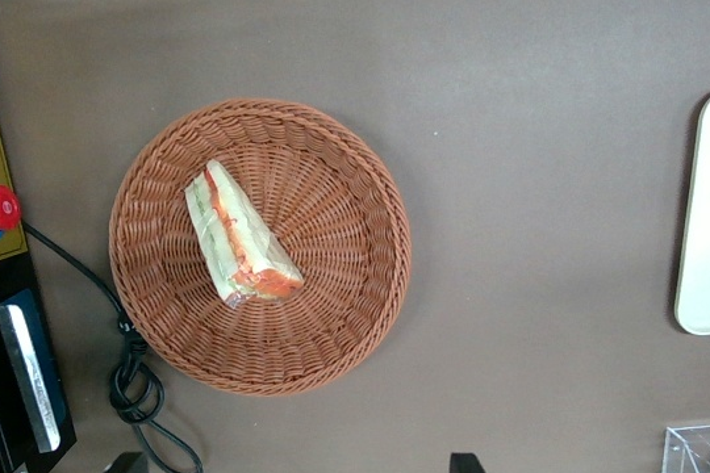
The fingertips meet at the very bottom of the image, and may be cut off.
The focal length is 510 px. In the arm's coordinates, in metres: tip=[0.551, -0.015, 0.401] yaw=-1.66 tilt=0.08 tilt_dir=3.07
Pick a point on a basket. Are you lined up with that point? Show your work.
Basket: pixel (343, 259)
Where the gripper would land: (326, 258)
Error right in the image ≈ 0.017 m
Error up in the image ≈ -0.001 m
Image right, in the arm's axes = (cos(yaw), sin(yaw)) = (cos(-1.66), sin(-1.66)) = (-0.089, -0.996)
Image up, in the arm's axes = (-sin(yaw), cos(yaw)) = (0.996, -0.089)
Move = error right × image right + error up × image up = 0.017 × (-0.089, -0.996) + (-0.001) × (0.996, -0.089) = (-0.003, -0.017) m
Goal = tip + move = (0.551, -0.015) + (-0.003, -0.017) = (0.548, -0.032) m
Length of the move = √((-0.003)² + (-0.017)²) = 0.017 m
Lined up (within 0.02 m)? 0.017 < 0.02, so yes
